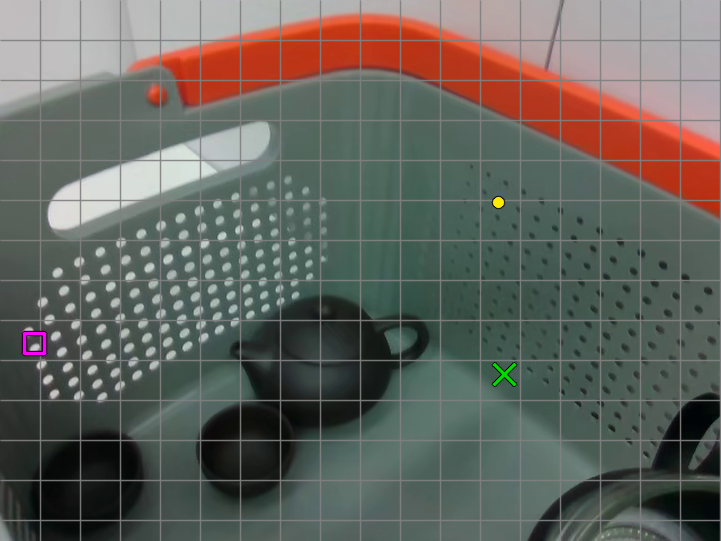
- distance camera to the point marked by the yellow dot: 34 cm
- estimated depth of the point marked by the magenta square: 31 cm
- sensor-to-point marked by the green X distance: 39 cm
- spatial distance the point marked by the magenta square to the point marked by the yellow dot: 22 cm
